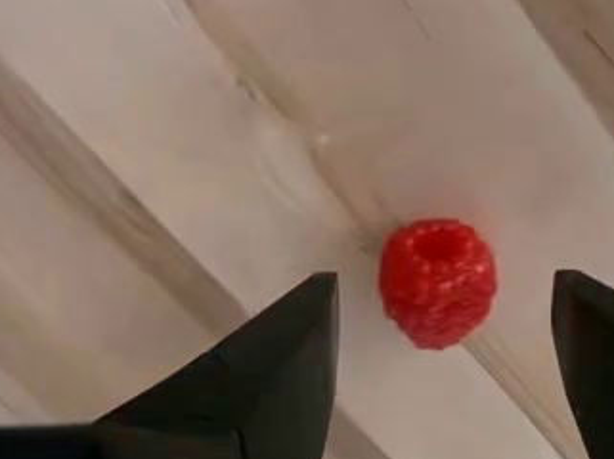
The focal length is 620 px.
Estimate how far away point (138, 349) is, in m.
0.156
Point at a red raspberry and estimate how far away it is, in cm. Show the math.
Pixel: (438, 284)
Opposite edges: (438, 218), (438, 349)
Apparent size = 349 - 218 = 131 px
Actual size ≈ 2.6 cm
Distance = focal length × actual size / apparent size = 620 × 2.6 / 131 = 12.3 cm
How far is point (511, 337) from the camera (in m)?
0.144
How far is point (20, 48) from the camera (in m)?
0.126
